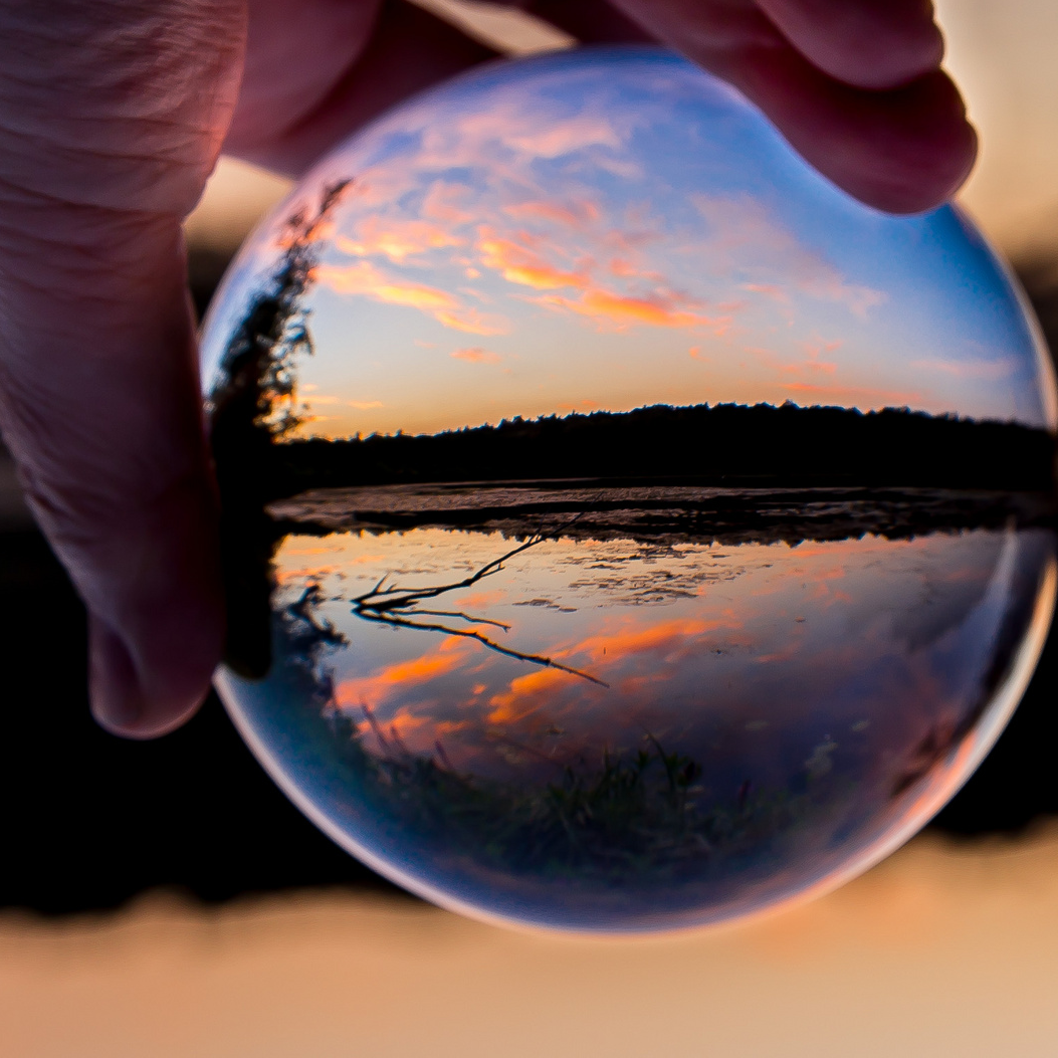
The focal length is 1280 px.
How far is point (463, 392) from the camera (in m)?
0.109
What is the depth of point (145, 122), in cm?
11.6
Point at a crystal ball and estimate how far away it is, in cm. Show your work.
Pixel: (623, 499)
Opposite edges: (330, 158), (903, 835)
Size in the image = sqrt((903 - 330)^2 + (835 - 158)^2) = 887 px
True size: about 8.0 cm
Distance = focal length * true size / size in the image = 1280 * 8.0 / 887 = 11.5 cm
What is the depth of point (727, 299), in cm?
10.9
